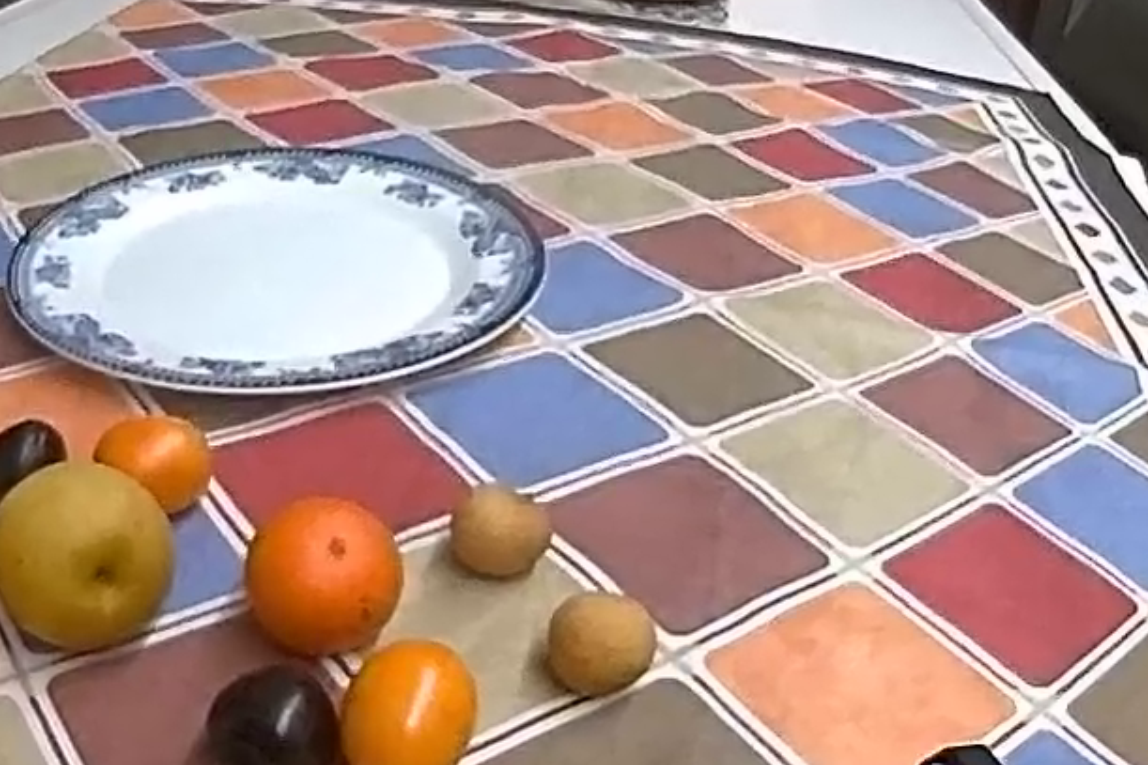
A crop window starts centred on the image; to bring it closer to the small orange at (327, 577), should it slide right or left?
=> left
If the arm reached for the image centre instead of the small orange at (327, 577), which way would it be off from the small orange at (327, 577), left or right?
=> right
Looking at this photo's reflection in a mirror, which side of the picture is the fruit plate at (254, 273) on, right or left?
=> right
